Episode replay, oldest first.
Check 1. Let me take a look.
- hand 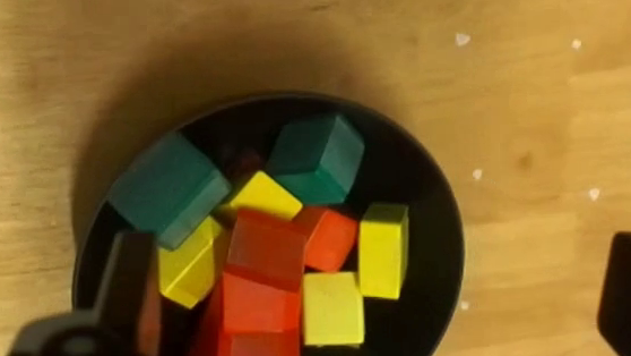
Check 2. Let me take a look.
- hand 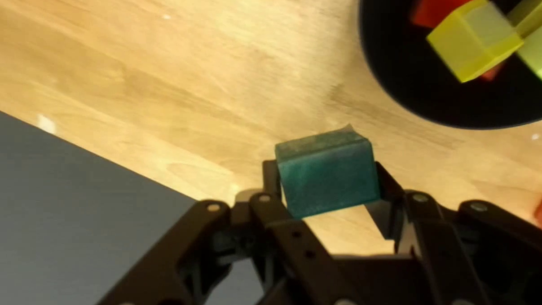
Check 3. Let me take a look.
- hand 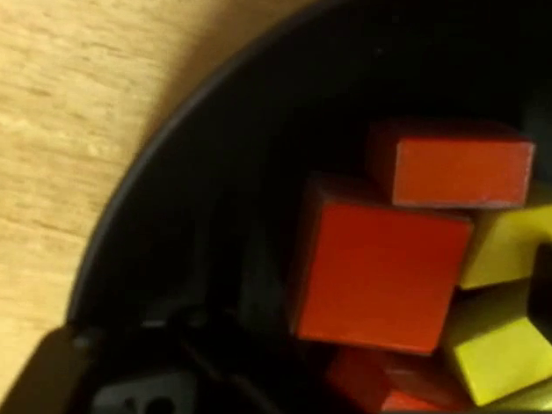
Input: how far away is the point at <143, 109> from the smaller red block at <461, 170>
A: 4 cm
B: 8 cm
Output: B
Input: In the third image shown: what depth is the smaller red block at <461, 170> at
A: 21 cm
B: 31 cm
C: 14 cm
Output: C
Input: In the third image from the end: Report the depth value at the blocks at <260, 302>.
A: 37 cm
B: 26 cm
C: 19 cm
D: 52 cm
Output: A
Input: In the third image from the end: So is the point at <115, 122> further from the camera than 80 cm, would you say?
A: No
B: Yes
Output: A
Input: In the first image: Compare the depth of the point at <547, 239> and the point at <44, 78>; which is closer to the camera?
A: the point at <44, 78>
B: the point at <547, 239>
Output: A
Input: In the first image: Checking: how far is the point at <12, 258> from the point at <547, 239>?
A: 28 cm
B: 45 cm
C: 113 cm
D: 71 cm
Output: A
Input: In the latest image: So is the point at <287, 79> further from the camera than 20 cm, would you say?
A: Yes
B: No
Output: B
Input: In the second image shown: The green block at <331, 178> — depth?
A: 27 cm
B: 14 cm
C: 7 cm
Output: B
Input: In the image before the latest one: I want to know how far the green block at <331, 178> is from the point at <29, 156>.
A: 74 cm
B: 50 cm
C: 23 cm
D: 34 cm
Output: B
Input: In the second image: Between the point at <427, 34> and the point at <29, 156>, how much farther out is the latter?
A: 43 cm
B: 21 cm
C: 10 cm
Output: B
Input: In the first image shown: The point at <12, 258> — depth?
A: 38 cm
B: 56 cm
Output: A
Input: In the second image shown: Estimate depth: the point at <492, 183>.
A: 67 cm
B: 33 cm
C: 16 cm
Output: B
